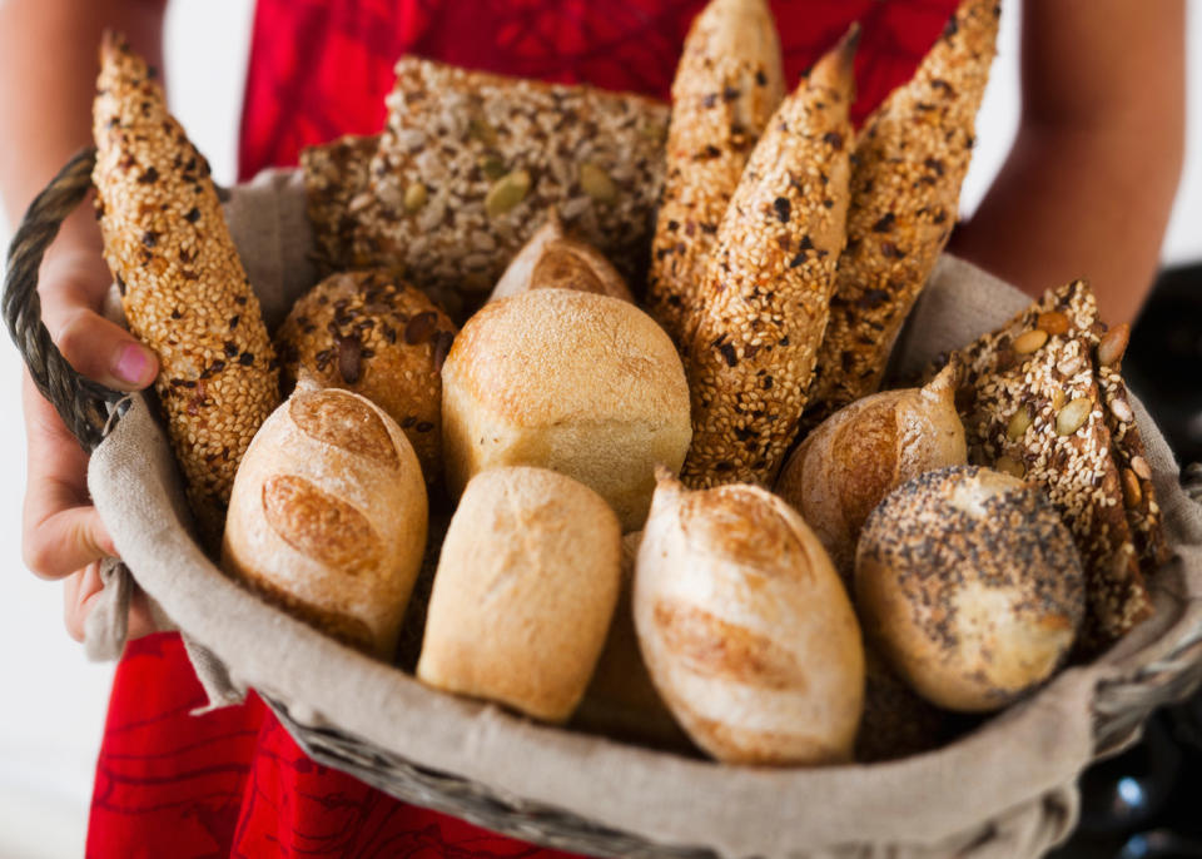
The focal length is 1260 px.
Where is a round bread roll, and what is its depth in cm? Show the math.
Pixel: (746, 626)
Opposite edges: (661, 471), (811, 761)
Span in pixels = √((811 − 661)² + (761 − 471)²) = 326 px
Real span ≈ 10.0 cm
Distance = focal length × real span ÷ span in pixels = 1260 × 10.0 ÷ 326 = 38.7 cm
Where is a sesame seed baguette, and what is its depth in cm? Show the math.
Pixel: (179, 282)
Opposite edges: (112, 34), (220, 534)
Span in pixels = √((220 − 112)² + (534 − 34)²) = 512 px
Real span ≈ 20.0 cm
Distance = focal length × real span ÷ span in pixels = 1260 × 20.0 ÷ 512 = 49.2 cm
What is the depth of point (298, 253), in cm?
60.4
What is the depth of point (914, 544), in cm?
41.6
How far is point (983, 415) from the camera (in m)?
0.513
